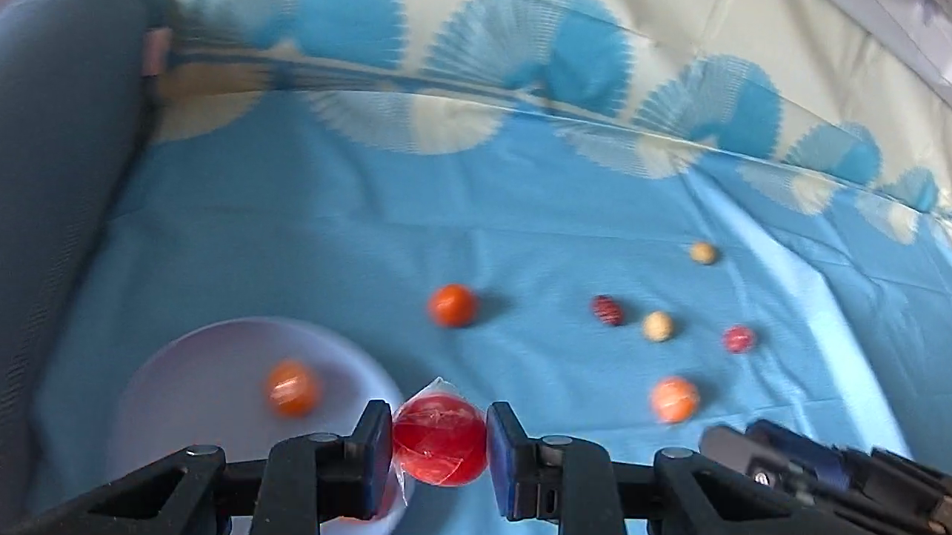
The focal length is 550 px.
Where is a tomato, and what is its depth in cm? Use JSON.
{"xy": [453, 305], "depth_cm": 45.3}
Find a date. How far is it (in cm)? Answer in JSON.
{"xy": [607, 309], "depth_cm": 49.3}
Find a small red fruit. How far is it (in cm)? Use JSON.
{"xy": [738, 339], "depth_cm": 49.9}
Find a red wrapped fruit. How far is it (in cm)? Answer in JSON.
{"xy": [438, 440], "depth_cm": 13.3}
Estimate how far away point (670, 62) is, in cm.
64.9
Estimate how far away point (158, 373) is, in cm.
34.5
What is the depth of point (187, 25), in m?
0.538
